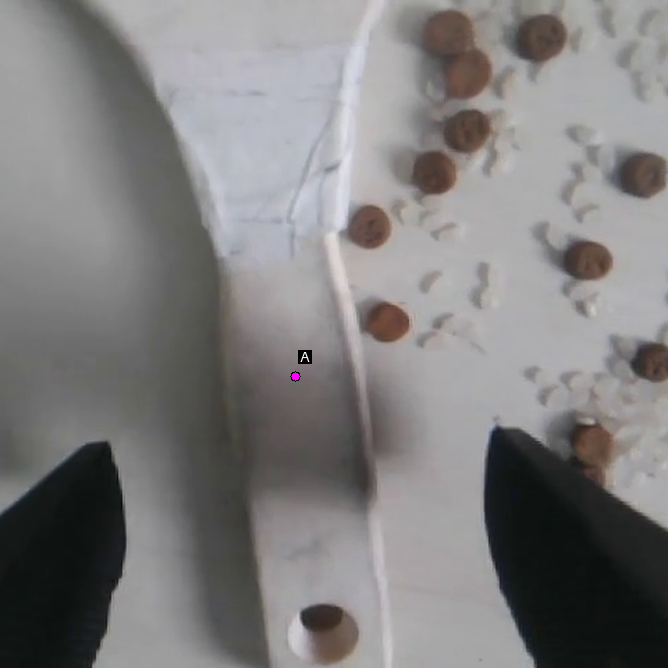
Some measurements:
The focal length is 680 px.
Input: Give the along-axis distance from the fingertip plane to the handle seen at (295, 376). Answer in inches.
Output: About 0.2 in
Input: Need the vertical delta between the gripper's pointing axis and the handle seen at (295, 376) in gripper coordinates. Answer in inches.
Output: 0.7 in up
